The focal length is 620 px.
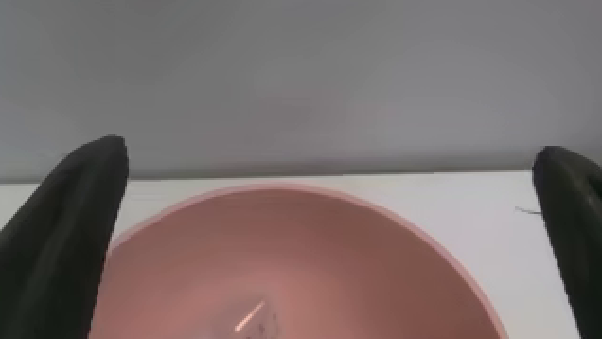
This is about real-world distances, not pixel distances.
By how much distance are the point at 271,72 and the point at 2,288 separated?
195 millimetres

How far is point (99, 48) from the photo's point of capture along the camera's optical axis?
0.251 m

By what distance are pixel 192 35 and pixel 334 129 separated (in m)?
0.086

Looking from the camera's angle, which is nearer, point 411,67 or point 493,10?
point 493,10

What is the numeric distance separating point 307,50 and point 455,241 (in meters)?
0.118

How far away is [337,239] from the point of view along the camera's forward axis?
0.770 feet

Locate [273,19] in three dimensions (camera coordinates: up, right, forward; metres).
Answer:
(0.059, -0.011, 0.244)

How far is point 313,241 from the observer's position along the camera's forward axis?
23.8cm

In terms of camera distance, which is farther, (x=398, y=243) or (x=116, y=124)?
(x=116, y=124)

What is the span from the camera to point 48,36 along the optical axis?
24.4 cm

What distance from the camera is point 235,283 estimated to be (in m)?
0.243

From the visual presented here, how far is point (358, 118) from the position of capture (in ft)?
0.961

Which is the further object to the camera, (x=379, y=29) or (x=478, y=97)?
(x=478, y=97)

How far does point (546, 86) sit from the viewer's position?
282 mm

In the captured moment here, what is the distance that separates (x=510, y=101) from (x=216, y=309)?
0.536 ft

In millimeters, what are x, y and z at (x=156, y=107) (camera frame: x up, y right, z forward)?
(28, -66, 280)

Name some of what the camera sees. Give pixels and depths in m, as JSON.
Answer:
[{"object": "bowl", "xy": [472, 315], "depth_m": 0.207}]

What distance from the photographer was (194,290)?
0.234m
